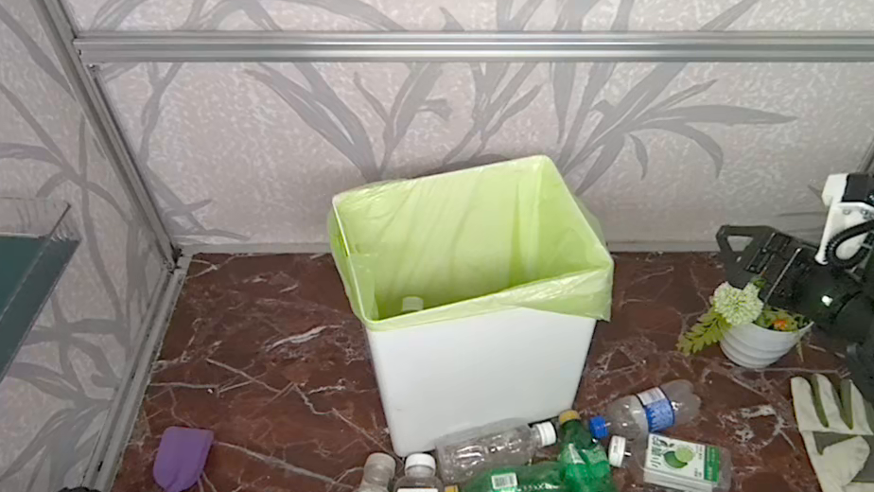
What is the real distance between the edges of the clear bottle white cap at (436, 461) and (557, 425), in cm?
17.4
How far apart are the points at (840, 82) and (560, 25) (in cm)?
43.9
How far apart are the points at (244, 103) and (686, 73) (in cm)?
66.6
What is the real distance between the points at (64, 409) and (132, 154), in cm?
40.7
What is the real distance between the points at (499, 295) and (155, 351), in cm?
65.1
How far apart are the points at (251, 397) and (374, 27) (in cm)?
56.6
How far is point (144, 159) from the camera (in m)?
1.12
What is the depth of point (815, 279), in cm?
66.0
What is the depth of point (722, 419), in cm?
102.4
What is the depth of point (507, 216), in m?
0.95
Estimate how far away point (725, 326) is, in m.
0.98
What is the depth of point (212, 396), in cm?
105.0
